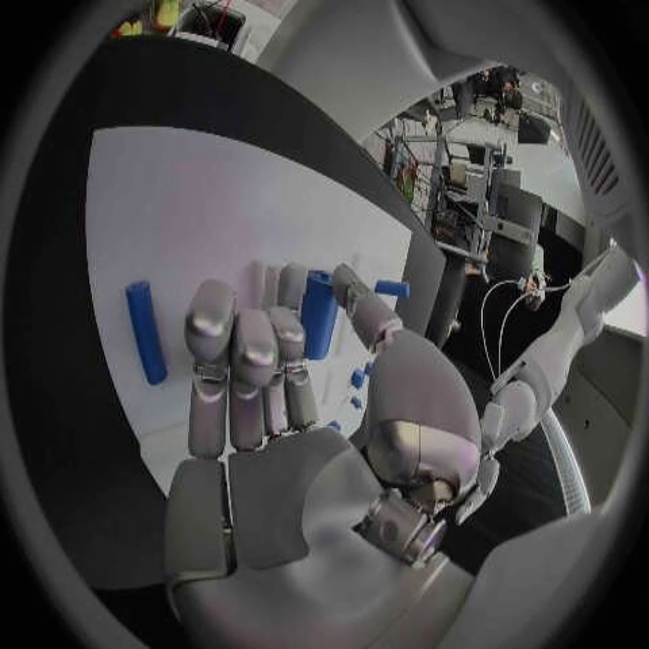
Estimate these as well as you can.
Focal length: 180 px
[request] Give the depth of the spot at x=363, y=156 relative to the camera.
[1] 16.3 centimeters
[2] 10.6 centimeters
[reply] 1
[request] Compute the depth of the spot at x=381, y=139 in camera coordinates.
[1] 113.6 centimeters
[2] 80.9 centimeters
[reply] 1
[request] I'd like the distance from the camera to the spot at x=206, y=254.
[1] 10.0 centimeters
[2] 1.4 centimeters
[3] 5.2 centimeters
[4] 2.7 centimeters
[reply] 1
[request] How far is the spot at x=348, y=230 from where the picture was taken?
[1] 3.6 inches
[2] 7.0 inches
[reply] 2
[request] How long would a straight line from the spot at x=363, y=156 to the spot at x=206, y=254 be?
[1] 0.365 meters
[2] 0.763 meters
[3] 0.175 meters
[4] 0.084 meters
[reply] 3
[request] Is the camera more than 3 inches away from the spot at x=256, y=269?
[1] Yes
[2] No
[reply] 1
